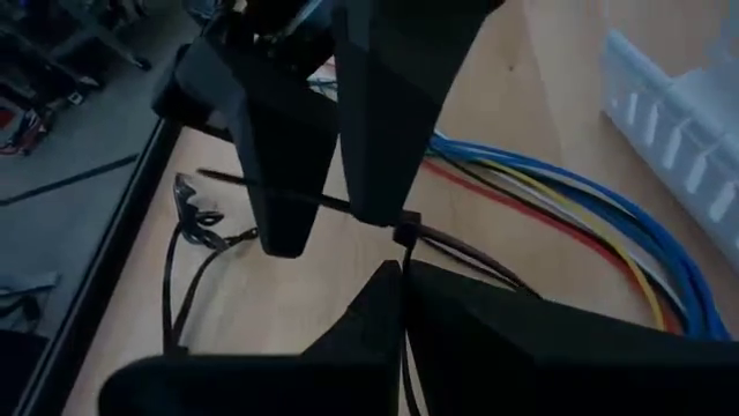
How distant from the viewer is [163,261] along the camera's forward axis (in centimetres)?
29.6

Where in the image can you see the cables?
[543, 198]

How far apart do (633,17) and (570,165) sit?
4.37 inches

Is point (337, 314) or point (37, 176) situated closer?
point (337, 314)

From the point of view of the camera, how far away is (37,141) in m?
3.077

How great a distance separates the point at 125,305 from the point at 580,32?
0.377 metres

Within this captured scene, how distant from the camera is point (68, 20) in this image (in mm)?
2907

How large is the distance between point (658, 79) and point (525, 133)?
0.074m

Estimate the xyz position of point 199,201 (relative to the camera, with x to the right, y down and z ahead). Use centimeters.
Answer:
(-14.4, -0.8, 31.2)

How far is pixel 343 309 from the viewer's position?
205mm

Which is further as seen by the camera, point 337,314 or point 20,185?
point 20,185

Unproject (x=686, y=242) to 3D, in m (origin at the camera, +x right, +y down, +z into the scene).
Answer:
(0.126, 0.012, 0.148)

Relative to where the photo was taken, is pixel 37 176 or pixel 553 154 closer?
pixel 553 154

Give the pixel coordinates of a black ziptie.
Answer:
[403, 231]

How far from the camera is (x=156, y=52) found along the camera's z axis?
292.8cm

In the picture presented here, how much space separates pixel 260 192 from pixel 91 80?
3.871 metres

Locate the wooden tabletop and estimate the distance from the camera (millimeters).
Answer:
[507, 104], 227 millimeters

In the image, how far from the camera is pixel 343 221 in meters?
0.237

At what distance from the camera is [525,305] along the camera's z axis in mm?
66

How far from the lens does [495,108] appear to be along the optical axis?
0.230m
